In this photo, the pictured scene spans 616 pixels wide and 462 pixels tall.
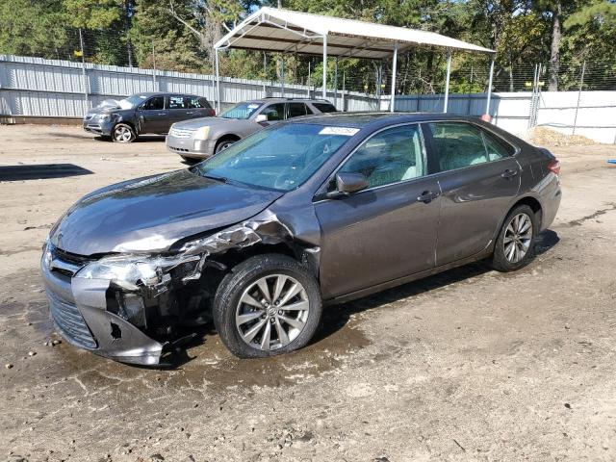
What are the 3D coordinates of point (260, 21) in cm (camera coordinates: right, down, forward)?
(-159, -697, 1711)

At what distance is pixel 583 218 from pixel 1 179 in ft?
33.3

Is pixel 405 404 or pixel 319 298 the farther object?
pixel 319 298

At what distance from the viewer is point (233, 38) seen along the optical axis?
1903 cm

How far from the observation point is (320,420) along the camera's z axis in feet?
9.14

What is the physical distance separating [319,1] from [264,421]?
37973mm

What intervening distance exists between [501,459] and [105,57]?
28.3 m

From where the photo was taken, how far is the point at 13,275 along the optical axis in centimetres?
486

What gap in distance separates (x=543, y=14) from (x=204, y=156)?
32.0m

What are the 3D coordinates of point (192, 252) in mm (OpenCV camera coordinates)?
(-704, 131, 3119)

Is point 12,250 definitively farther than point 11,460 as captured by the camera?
Yes

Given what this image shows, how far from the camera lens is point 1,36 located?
141ft

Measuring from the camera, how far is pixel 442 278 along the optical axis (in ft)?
16.6

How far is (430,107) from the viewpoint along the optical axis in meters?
29.2

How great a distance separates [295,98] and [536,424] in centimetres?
1111

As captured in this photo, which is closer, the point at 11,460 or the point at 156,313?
the point at 11,460

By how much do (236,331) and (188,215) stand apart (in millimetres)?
795

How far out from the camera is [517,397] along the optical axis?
3010mm

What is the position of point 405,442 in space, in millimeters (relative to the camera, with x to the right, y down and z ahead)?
(497, 1074, 2611)

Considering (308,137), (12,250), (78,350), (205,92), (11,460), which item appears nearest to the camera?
(11,460)

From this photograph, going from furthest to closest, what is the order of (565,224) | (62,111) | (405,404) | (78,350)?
1. (62,111)
2. (565,224)
3. (78,350)
4. (405,404)

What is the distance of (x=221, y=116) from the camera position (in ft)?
41.1

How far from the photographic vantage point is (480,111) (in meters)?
26.7
